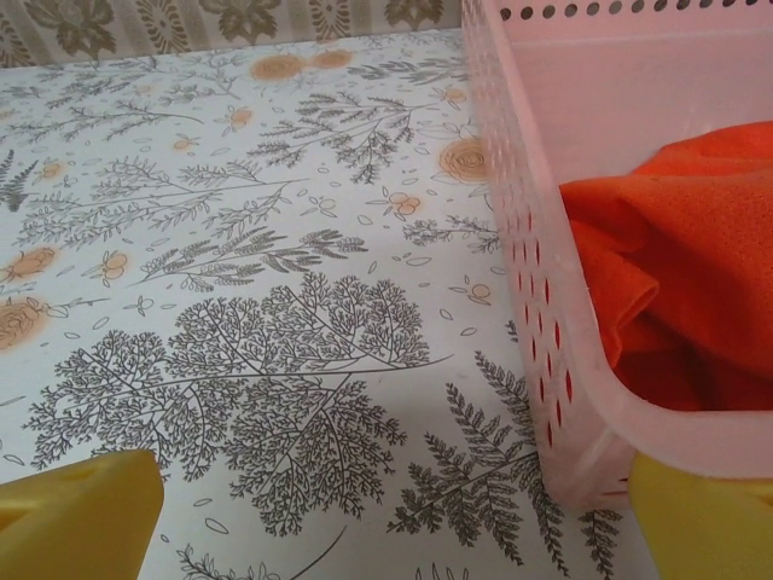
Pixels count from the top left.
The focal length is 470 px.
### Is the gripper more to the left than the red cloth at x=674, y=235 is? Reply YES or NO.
YES.

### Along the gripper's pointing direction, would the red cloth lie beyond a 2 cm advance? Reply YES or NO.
YES.

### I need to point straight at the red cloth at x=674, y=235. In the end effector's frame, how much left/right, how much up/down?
6.5 cm right / 3.7 cm up.

